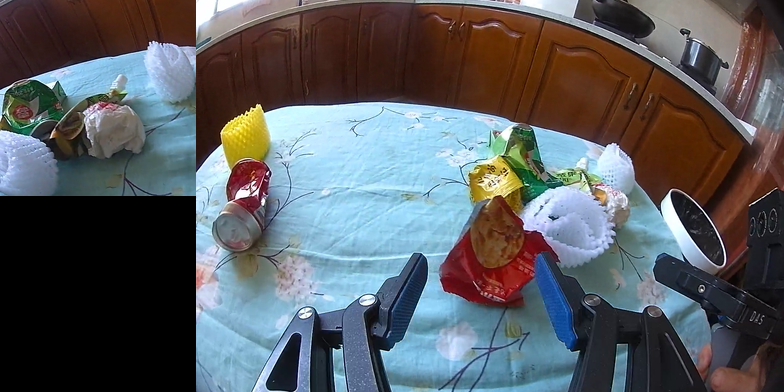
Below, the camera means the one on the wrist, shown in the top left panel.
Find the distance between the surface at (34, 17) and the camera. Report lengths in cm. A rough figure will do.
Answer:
Approximately 144 centimeters.
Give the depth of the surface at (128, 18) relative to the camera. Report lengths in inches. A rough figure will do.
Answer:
Approximately 37 inches.
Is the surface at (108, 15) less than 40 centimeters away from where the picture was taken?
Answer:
No.
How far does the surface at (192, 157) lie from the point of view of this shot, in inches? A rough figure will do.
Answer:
Approximately 6 inches.
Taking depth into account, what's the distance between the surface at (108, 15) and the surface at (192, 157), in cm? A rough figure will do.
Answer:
Approximately 100 centimeters.
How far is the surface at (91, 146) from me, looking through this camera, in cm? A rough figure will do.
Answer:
Approximately 18 centimeters.
